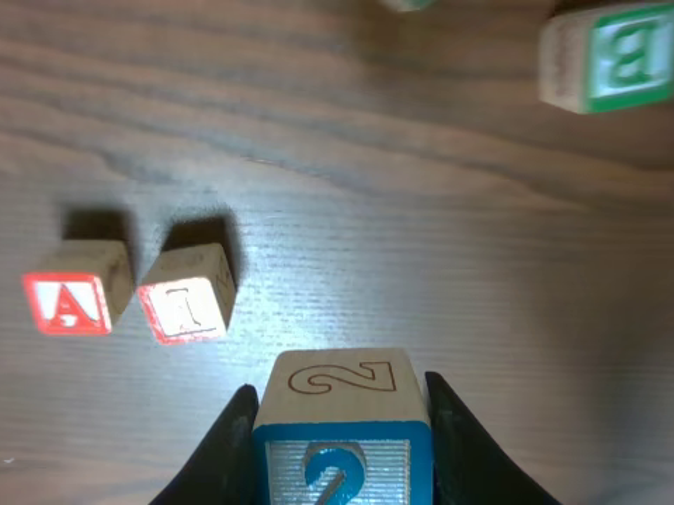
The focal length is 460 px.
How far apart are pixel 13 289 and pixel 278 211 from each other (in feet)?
0.431

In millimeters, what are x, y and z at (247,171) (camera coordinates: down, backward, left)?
(-34, -189, 37)

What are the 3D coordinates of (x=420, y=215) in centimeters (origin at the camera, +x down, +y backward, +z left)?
(-1.6, -20.3, -3.7)

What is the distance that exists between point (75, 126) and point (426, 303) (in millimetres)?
172

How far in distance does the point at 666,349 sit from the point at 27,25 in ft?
1.082

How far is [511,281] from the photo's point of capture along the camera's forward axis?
0.221 metres

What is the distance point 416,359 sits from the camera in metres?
0.240

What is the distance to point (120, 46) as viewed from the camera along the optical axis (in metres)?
0.165

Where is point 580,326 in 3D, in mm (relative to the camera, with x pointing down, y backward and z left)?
(38, -236, -125)

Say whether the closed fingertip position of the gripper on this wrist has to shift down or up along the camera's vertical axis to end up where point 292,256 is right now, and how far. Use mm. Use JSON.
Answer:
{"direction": "up", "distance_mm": 33}

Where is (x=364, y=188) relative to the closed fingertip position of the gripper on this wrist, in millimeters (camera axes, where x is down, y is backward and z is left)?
(-62, -101, -14)

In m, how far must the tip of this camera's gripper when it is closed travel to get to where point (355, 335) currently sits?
0.137

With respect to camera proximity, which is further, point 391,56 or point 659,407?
point 659,407

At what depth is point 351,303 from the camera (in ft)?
0.727

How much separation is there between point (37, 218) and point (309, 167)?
0.395 feet

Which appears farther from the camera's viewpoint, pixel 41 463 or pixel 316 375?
pixel 41 463

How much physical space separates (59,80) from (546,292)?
0.232 m

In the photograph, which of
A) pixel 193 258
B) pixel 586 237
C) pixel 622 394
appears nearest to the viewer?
pixel 193 258

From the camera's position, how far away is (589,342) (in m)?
0.241

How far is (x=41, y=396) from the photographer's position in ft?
0.781

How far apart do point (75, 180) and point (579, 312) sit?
24.3cm

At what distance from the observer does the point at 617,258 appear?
21.9cm

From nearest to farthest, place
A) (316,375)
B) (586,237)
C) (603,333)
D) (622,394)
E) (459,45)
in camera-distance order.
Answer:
1. (316,375)
2. (459,45)
3. (586,237)
4. (603,333)
5. (622,394)

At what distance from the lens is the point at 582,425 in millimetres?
269

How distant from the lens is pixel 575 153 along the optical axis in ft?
0.636

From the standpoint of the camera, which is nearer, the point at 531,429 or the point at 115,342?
the point at 115,342

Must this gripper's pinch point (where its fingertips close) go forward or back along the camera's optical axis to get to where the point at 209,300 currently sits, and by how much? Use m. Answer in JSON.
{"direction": "forward", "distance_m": 0.087}
